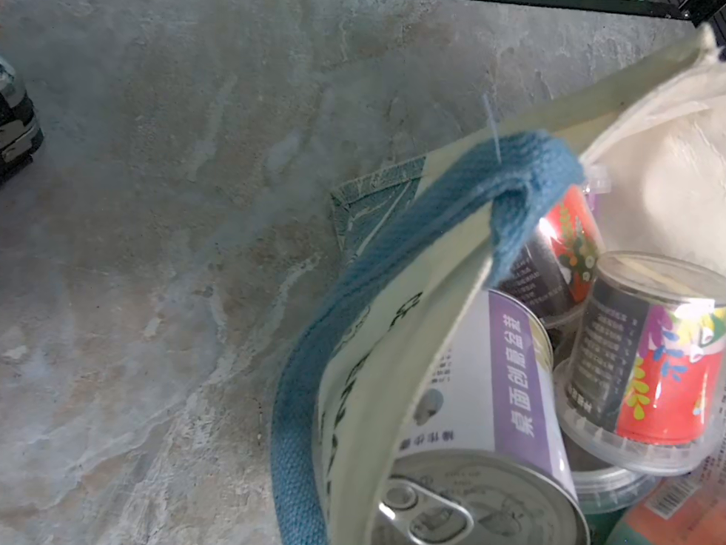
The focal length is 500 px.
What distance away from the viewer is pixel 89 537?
0.819ft

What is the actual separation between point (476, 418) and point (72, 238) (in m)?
0.239

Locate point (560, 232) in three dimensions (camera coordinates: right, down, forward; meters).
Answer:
(0.089, -0.016, 0.211)

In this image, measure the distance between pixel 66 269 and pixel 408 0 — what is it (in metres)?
0.315

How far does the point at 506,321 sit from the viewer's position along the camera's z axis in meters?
0.171

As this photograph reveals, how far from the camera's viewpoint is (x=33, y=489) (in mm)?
252

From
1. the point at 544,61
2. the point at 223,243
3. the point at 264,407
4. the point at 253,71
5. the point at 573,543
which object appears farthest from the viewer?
the point at 544,61

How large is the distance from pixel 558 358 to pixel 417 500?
0.109 meters

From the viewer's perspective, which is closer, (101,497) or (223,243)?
(101,497)

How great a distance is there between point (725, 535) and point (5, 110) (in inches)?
13.24

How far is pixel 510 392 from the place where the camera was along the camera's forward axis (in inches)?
5.68

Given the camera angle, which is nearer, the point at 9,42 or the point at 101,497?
the point at 101,497

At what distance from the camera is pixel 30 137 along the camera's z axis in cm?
27.5

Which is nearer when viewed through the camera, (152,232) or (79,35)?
(152,232)

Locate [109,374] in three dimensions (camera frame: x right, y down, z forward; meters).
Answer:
(-0.119, 0.047, 0.274)

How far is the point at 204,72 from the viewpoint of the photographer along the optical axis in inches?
13.63

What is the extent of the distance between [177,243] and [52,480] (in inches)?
4.68

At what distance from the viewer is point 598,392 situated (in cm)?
17.9

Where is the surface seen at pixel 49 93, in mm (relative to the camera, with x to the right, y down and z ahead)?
(-162, -90, 313)

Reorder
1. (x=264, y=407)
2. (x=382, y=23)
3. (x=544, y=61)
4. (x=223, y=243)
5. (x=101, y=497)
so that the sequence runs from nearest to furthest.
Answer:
1. (x=101, y=497)
2. (x=264, y=407)
3. (x=223, y=243)
4. (x=382, y=23)
5. (x=544, y=61)

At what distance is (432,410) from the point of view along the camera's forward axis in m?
0.139

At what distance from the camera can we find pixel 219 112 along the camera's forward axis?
1.113 ft

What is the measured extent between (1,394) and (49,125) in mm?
133
